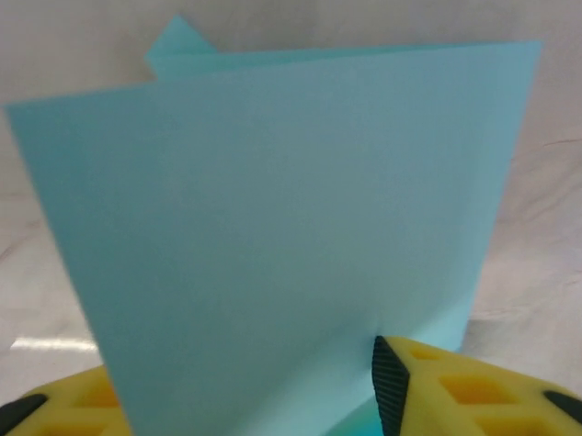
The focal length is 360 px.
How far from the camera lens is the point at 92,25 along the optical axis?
7.3 centimetres

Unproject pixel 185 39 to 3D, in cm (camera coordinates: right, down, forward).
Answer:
(-2.2, -3.8, 7.6)

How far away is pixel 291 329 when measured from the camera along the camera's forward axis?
78mm

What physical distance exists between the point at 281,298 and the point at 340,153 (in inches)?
1.22

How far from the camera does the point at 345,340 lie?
0.090 m

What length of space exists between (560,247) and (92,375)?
5.29 inches

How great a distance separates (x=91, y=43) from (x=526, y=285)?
5.60 inches

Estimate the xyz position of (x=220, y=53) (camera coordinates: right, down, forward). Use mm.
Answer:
(-15, -36, 78)

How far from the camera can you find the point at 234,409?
0.248 feet

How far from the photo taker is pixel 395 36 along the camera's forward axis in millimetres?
81

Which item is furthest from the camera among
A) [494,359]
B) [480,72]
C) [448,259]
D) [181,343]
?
[494,359]

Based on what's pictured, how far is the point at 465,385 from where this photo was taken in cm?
6.9

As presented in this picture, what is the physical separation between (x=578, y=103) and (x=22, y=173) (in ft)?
0.460

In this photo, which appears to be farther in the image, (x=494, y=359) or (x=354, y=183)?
(x=494, y=359)

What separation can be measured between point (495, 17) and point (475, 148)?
0.096ft

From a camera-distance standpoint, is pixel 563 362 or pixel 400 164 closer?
pixel 400 164

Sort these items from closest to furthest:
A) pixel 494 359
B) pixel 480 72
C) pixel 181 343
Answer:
pixel 181 343 < pixel 480 72 < pixel 494 359

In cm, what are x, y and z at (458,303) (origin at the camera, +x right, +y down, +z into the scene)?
(5.4, 2.8, 11.7)

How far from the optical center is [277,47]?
0.260 feet

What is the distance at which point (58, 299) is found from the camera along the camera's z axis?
101 millimetres

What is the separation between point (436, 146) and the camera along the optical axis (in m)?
0.083
